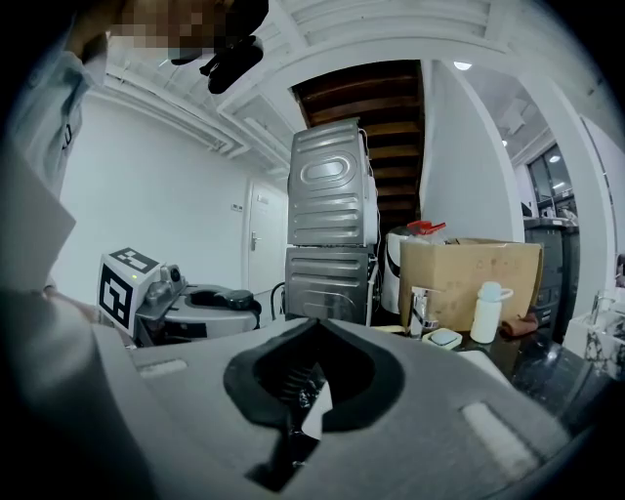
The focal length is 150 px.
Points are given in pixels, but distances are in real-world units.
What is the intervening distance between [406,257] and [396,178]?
1677 millimetres

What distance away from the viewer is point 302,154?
94.6cm

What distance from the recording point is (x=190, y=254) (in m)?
1.577

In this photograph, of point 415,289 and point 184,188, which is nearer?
point 415,289

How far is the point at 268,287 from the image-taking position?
285.0 cm

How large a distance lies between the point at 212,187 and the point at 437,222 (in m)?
3.097

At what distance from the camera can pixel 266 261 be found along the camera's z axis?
111.59 inches

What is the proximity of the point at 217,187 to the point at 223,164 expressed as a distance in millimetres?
415

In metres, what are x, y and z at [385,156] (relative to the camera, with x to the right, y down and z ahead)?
(0.894, -1.107, 1.592)

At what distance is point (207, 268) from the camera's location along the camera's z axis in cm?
178.0

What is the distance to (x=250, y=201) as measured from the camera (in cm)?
247.7

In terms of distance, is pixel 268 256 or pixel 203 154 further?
pixel 268 256

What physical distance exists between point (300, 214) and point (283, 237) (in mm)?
2495

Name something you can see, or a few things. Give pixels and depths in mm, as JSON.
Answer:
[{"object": "stacked washing machine", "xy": [330, 225], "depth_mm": 847}]

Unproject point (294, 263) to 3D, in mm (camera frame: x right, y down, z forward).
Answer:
(-128, 120, 938)

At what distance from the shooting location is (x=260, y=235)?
2703 millimetres

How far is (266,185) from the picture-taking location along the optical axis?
2.804 m

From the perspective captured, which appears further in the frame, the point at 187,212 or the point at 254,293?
the point at 254,293
